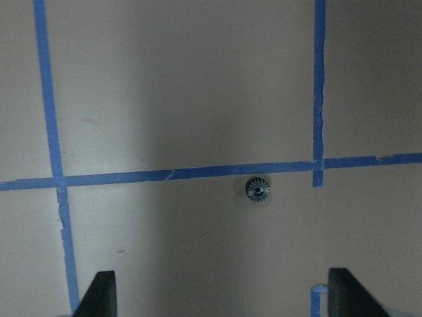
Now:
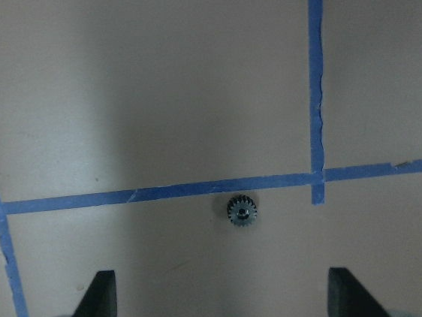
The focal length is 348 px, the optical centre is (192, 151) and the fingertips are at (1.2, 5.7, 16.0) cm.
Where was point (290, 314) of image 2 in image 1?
[293, 279]
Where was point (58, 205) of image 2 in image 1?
[110, 180]
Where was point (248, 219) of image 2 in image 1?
[263, 196]
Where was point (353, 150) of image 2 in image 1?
[346, 144]
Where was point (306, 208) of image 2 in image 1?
[308, 190]
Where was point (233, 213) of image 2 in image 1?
[250, 190]
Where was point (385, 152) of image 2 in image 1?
[371, 148]
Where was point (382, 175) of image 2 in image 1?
[369, 165]
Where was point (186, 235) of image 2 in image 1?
[211, 208]
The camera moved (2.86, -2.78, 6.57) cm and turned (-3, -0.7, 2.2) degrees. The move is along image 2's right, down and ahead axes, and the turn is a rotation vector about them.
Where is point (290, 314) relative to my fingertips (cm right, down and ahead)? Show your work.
Same point in image 1: (293, 279)
Lens distortion: small
Without the rotation = (293, 279) rotated by (3, 0.7, -2.2) degrees = (300, 255)
Shift in y = 255 - 314 = -59 px
Pixels from centre = 255 - 151 = 104 px
Depth = (focal length * move down - pixels from centre * move ahead) / shift = (348 * (-2.78) - 104 * 6.57) / (-59) = (-967.44 - 683.28) / (-59) = -1650.72 / (-59) = 28.0 cm
Right of the camera = (x - centre x) * depth / focal length = (290 - 192) * 28.0 / 348 = 7.9 cm
Down from the camera = (y - centre y) * depth / focal length = (314 - 151) * 28.0 / 348 = 13.1 cm
Offset = (right, down, depth) - fingertips = (7.9, 13.1, 28.0) - (1.2, 5.7, 16.0) = (6.7, 7.4, 12.0) cm
Between the fingers? no
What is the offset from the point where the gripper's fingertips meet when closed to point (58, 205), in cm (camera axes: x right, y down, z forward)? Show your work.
Same point in image 1: (110, 180)
Lens distortion: small
Without the rotation = (110, 180) rotated by (3, 0.7, -2.2) degrees = (116, 165)
Shift in x = 116 - 58 = 58 px
Pixels from centre = 116 - 192 = -76 px
Depth = (focal length * move right - pixels from centre * move ahead) / shift = (348 * 2.86 - (-76) * 6.57) / 58 = (995.28 - (-499.32)) / 58 = 1494.6 / 58 = 25.8 cm
Right of the camera = (x - centre x) * depth / focal length = (58 - 192) * 25.8 / 348 = -9.9 cm
Down from the camera = (y - centre y) * depth / focal length = (205 - 151) * 25.8 / 348 = 4.0 cm
Offset = (right, down, depth) - fingertips = (-9.9, 4.0, 25.8) - (1.2, 5.7, 16.0) = (-11.1, -1.7, 9.8) cm
Between the fingers? no
